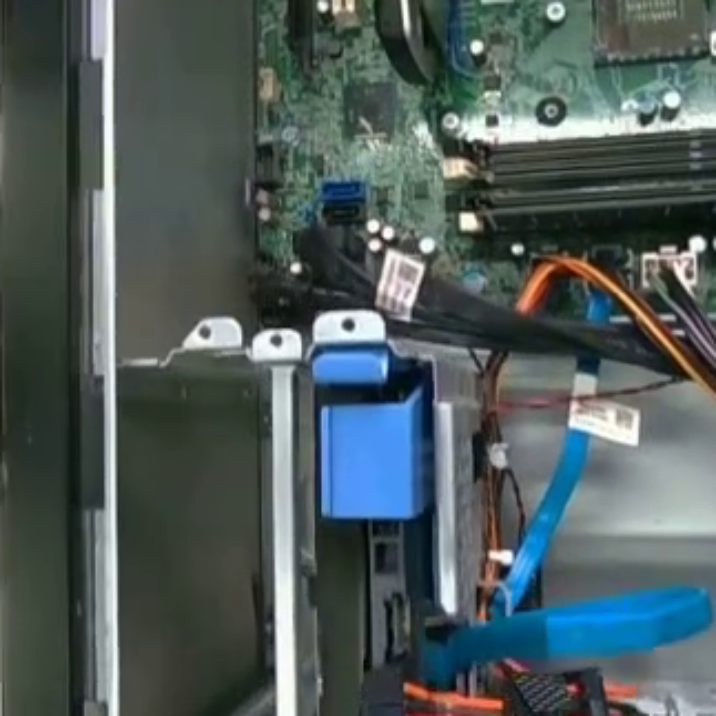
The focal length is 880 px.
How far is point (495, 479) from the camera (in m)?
0.284
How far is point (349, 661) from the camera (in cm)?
21.0
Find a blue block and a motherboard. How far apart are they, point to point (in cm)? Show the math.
Blue block: pixel (373, 446), depth ≈ 20.5 cm
Motherboard: pixel (615, 47), depth ≈ 33.6 cm
Offset in the image plane ≈ 16.8 cm
Depth offset = 33.6 - 20.5 = 13.1 cm
Total distance = sqrt(offset in the image plane^2 + depth offset^2) = sqrt(16.8^2 + 13.1^2) = 21.3 cm
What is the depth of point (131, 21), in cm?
23.0
